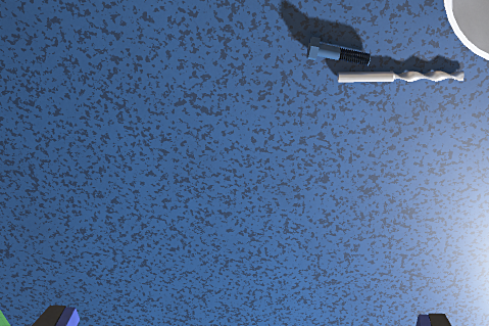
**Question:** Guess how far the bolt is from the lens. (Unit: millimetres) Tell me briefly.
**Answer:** Approximately 277 millimetres.

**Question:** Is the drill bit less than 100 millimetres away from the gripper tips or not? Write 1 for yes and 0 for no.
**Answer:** 0

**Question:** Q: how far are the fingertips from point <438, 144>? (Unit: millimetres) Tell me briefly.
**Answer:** approx 252 millimetres

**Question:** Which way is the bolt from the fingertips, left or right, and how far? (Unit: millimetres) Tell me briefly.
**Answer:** Something like 29 millimetres right.

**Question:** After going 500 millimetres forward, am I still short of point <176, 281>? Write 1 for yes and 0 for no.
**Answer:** 0

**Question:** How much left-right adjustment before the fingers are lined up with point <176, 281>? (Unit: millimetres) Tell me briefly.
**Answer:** Probably 101 millimetres left.

